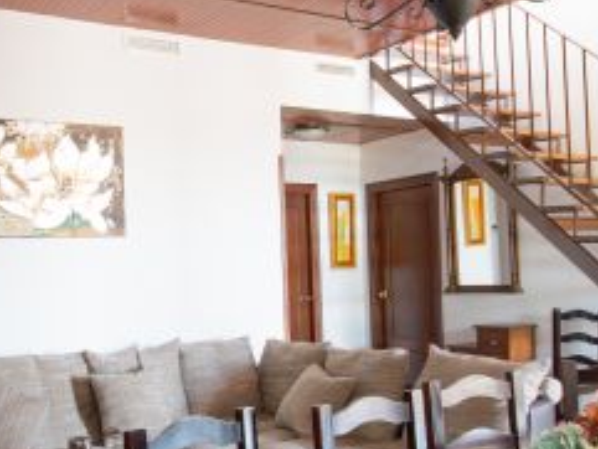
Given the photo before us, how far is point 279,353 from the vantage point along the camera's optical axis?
15.9 feet

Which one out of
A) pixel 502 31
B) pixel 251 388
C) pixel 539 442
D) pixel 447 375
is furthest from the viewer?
pixel 502 31

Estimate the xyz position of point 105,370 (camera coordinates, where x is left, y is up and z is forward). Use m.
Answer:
(1.16, -0.88, 4.34)

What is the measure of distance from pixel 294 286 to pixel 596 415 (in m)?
6.23

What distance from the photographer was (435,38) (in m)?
6.28

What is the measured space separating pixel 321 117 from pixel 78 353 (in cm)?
293

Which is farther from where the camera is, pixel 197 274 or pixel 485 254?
pixel 485 254

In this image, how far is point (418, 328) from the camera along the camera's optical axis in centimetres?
770

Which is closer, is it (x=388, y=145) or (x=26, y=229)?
(x=26, y=229)

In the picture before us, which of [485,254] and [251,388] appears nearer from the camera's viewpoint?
[251,388]

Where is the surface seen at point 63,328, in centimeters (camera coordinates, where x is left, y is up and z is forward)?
(147, -65, 448)

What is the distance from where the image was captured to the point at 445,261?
742 centimetres

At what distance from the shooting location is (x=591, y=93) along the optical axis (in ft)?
21.5

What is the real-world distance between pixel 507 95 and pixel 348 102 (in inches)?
48.7

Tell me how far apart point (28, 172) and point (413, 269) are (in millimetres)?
4383

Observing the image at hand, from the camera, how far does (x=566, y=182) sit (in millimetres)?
5336

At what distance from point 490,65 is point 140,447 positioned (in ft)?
20.3

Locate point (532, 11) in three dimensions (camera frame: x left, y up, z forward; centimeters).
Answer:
(-190, 178, 692)

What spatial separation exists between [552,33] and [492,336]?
8.27ft

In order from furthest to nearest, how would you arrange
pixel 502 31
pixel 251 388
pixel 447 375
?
pixel 502 31
pixel 251 388
pixel 447 375

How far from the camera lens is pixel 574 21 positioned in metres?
6.75

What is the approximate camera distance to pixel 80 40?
4.75 m

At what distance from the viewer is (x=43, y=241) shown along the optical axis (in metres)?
4.44
